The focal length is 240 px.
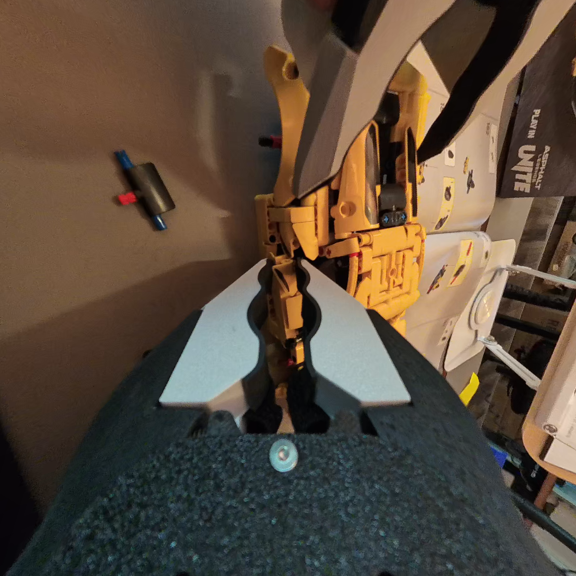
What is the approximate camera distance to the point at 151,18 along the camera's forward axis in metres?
0.11

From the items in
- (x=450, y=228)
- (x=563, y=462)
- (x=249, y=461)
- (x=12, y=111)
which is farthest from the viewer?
(x=563, y=462)

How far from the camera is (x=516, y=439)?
3274mm

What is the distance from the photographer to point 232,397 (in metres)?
0.07

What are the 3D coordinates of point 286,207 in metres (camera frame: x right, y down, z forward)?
(-0.001, -0.046, 0.138)

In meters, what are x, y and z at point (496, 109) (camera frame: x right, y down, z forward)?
(0.240, -0.205, 0.279)

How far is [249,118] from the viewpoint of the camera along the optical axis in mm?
148

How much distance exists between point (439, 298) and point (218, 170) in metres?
0.30

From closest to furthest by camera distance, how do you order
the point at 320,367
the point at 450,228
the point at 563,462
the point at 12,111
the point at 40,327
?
the point at 320,367, the point at 12,111, the point at 40,327, the point at 450,228, the point at 563,462

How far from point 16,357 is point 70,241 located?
0.208 ft

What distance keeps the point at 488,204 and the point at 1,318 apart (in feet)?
1.44

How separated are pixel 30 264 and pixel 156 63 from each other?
114 mm

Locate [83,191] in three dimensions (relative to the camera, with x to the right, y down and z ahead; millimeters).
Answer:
(-99, -47, 117)

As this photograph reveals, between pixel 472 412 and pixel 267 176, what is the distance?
4130 mm

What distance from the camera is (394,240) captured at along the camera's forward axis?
0.481ft

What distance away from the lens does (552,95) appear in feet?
0.91

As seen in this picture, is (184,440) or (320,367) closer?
(184,440)

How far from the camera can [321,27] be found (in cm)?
8.4

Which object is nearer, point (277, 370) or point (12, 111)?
point (12, 111)

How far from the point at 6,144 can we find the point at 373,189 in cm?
16.7

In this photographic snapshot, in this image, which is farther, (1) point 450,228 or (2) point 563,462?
(2) point 563,462

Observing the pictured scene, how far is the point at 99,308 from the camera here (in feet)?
0.44

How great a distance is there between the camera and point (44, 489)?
0.14 meters
